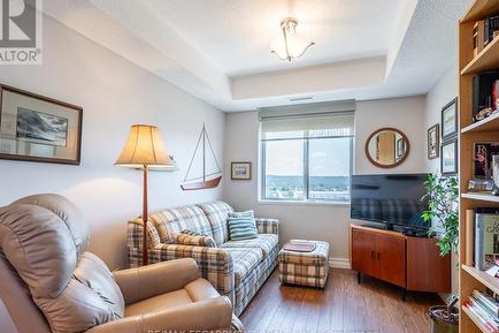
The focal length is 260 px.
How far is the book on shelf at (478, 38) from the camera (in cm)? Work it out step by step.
Opposite edges: (478, 20), (478, 53)
Real size ≈ 16.0 cm
Size in pixels = 53 − 20 = 33 px
Distance = focal length × real size ÷ size in pixels = 260 × 16.0 ÷ 33 = 126.1 cm
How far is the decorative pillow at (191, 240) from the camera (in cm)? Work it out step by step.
Opposite edges: (172, 237), (214, 240)
Real size ≈ 36.6 cm
Size in pixels = √((214 − 172)² + (240 − 237)²) = 42 px
Distance = focal length × real size ÷ size in pixels = 260 × 36.6 ÷ 42 = 226.6 cm
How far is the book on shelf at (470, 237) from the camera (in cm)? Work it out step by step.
Opposite edges: (469, 209), (469, 265)
Real size ≈ 28.0 cm
Size in pixels = 265 − 209 = 56 px
Distance = focal length × real size ÷ size in pixels = 260 × 28.0 ÷ 56 = 130.0 cm
